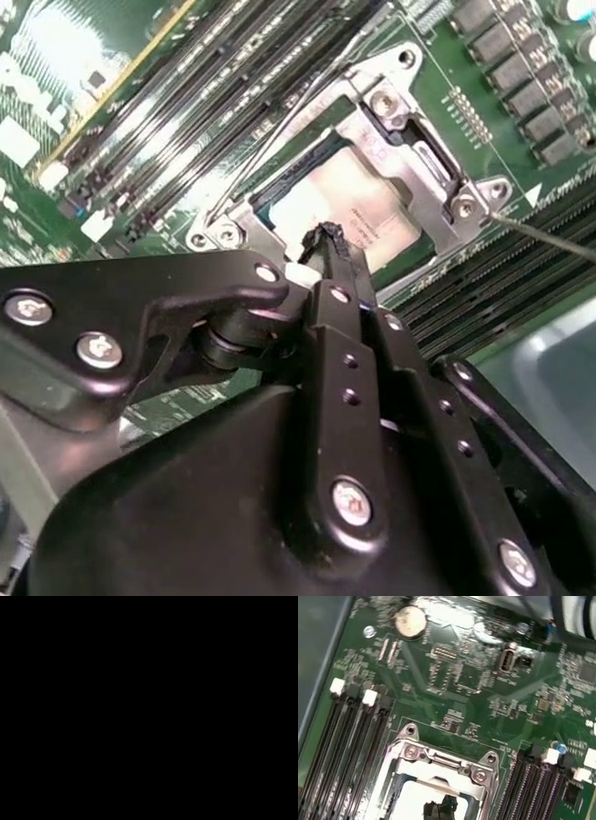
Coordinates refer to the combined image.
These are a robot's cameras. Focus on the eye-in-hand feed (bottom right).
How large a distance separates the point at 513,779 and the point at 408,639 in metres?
0.115

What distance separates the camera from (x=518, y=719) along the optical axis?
7.78 inches

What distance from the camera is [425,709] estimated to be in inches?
7.51

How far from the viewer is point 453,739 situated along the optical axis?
19.3 cm

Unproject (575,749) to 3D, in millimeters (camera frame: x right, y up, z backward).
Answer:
(86, -28, -202)

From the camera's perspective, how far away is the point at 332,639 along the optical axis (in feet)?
0.582

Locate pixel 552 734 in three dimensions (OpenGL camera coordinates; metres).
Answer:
(0.070, -0.017, -0.200)

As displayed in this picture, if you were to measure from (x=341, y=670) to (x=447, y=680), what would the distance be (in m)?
0.070

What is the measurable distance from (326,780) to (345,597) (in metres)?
0.118

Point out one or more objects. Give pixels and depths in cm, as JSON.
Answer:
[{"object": "coin-cell battery", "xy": [411, 622], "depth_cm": 18.3}]

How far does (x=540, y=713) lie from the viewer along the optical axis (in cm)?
19.9

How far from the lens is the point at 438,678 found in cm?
19.1

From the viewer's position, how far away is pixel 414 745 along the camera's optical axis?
18.4cm

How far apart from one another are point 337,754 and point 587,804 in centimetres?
15.2

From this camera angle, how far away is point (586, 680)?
202 mm
